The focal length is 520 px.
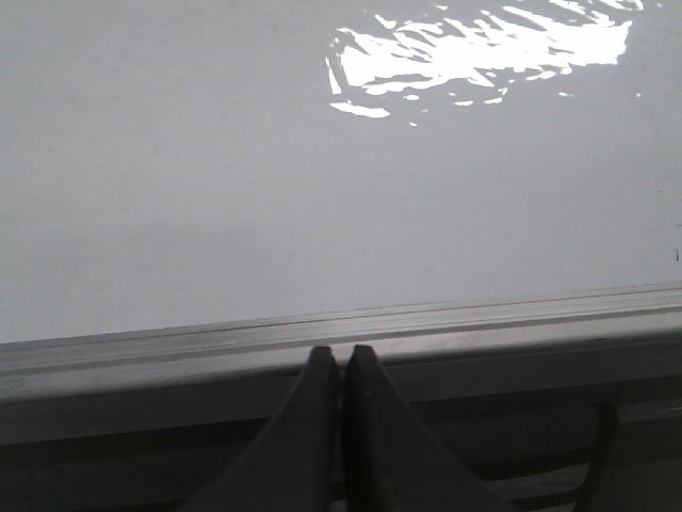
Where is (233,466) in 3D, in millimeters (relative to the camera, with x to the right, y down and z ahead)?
(-14, 30, 69)

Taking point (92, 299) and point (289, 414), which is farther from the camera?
point (92, 299)

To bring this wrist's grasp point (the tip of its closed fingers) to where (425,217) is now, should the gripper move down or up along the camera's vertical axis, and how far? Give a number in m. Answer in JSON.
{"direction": "up", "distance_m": 0.040}

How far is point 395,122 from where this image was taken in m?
0.20

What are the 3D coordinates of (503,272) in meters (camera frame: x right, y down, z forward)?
(0.059, 0.014, 0.191)

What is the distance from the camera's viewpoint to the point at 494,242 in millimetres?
192

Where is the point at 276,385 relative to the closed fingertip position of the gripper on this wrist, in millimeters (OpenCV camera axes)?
(-21, 17, 59)

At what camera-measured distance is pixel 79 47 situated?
0.654 feet

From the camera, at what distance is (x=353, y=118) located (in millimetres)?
201

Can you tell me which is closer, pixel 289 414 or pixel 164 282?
pixel 289 414

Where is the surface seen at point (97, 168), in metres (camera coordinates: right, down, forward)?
(-0.090, -0.025, 0.195)

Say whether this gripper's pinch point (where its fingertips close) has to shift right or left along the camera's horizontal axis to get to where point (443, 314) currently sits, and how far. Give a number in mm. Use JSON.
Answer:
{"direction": "right", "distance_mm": 37}

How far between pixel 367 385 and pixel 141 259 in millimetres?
126

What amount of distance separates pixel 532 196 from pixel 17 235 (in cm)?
18.8

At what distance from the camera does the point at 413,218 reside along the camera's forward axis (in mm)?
194

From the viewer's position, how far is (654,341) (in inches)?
7.27

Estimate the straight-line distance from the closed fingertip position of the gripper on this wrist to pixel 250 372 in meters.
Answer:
0.06

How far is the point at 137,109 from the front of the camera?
19.8cm

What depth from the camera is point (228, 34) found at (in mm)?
202

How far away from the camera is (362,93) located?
20.3cm

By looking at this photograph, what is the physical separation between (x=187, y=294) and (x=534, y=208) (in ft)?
0.43

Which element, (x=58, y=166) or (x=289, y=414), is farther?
(x=58, y=166)

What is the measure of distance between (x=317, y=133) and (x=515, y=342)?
10.3cm

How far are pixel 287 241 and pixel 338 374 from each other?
99mm

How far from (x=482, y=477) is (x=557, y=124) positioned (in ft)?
0.57
